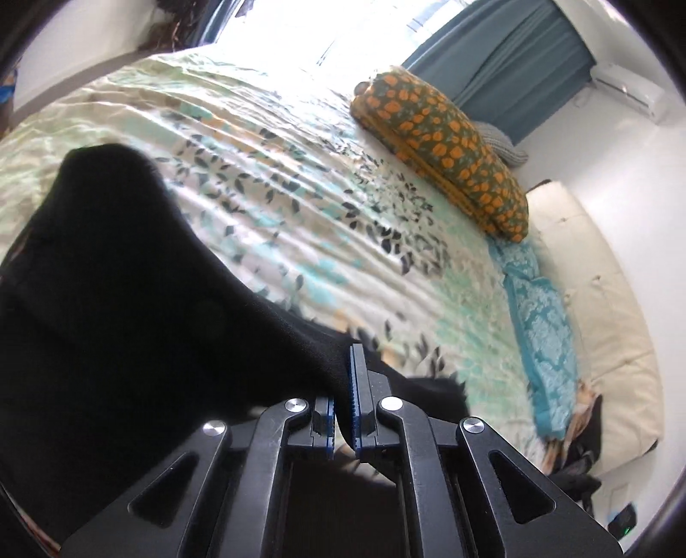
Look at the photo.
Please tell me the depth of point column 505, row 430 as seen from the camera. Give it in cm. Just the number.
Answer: 44.9
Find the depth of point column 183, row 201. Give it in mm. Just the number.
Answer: 283
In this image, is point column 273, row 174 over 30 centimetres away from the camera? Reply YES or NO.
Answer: YES
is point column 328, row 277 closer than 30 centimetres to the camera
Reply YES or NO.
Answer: NO
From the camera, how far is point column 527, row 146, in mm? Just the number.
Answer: 1644
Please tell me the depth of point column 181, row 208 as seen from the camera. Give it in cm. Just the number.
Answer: 27.7
